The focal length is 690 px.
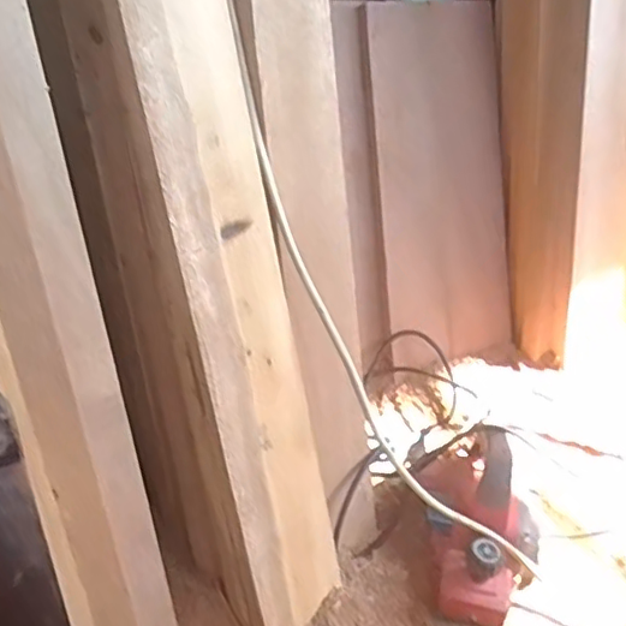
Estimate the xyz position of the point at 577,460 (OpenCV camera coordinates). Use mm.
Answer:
(383, 214, 1010)

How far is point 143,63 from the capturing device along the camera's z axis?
572 mm

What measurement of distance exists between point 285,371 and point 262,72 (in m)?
0.30

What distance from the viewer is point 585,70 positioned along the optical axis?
0.96 m

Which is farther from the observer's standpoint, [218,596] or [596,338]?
[596,338]

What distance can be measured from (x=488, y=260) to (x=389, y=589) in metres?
0.56

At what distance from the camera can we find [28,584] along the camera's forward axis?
0.55 meters

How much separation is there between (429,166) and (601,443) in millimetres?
495

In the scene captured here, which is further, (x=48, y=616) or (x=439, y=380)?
(x=439, y=380)

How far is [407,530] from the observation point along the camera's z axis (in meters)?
0.88

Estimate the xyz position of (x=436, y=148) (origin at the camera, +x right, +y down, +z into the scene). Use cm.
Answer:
(19.6, -26.1, 109.5)

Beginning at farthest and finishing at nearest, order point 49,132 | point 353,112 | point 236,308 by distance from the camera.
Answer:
point 353,112, point 236,308, point 49,132

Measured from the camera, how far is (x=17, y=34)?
1.470 feet

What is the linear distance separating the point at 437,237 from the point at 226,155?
1.816ft

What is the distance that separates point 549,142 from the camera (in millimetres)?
1058

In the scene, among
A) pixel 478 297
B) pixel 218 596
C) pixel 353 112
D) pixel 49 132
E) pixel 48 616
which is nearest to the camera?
pixel 49 132

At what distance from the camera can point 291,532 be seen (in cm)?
73.6

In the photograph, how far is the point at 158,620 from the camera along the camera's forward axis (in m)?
0.67

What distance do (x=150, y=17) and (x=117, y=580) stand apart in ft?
1.56

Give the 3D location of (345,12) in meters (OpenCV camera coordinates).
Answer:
(0.048, -0.446, 1.024)

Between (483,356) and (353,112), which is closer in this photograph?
(353,112)

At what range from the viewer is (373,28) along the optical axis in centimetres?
102.6

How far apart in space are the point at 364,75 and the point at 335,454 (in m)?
0.57
